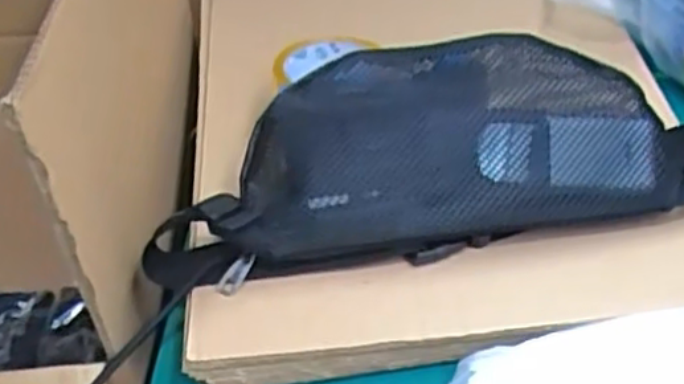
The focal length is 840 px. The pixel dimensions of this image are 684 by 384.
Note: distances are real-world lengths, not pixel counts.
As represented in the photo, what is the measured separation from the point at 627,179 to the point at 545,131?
0.06 metres

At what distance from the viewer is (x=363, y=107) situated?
0.56m

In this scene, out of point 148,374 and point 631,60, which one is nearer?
point 148,374

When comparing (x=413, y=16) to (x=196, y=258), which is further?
(x=413, y=16)

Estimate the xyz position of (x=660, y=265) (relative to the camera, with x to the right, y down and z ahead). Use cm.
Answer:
(20.7, 4.8, 53.1)

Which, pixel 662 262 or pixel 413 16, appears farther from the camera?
pixel 413 16

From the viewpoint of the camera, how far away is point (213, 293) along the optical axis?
1.804 ft

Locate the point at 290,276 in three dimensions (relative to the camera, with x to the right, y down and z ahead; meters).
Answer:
(-0.033, 0.055, 0.561)

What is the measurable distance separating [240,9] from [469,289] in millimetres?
489

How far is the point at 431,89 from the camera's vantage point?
0.57 m

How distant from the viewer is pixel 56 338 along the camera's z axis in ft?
1.89

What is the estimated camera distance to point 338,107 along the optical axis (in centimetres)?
55.8

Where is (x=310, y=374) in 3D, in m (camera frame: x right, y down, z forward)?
(-0.018, 0.111, 0.521)

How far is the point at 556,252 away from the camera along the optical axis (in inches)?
22.10

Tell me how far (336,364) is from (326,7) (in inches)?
18.50

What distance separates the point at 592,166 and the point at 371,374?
0.20 meters

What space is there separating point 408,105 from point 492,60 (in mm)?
68

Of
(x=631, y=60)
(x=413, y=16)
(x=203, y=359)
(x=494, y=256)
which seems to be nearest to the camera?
(x=203, y=359)

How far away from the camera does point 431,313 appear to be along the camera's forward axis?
52.3 cm

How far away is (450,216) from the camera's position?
0.54 metres

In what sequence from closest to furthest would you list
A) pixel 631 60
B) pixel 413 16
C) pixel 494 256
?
pixel 494 256 → pixel 631 60 → pixel 413 16

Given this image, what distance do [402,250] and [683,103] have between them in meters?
0.35

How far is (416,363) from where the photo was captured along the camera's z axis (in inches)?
20.57
